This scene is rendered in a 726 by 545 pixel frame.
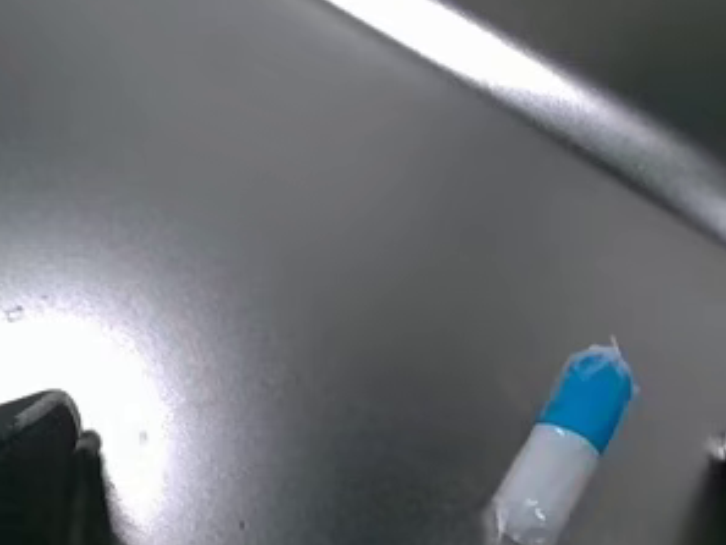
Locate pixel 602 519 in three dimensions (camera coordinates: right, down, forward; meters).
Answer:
(0.025, 0.026, 0.100)

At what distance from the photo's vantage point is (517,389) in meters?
0.106

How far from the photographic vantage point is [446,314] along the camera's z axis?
0.363 ft

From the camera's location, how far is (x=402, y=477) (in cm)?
10.1

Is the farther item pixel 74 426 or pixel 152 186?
pixel 152 186

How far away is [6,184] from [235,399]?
40mm

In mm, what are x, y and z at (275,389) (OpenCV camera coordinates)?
(-10, 13, 105)

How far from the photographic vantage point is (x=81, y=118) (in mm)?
121

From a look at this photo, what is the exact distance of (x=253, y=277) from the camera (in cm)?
11.2

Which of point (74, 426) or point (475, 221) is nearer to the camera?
point (74, 426)

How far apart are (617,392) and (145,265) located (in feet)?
0.183

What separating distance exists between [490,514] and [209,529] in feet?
0.097

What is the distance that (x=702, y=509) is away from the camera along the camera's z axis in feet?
0.331

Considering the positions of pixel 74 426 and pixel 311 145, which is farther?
pixel 311 145

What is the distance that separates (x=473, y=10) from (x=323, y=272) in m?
0.045

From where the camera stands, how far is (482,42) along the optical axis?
13.1cm

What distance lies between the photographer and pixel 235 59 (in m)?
0.128

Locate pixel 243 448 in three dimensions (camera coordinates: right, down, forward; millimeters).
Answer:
(-13, 19, 102)

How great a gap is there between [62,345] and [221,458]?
2.3cm

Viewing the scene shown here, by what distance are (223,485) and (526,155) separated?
57mm

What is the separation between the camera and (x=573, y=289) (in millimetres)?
113
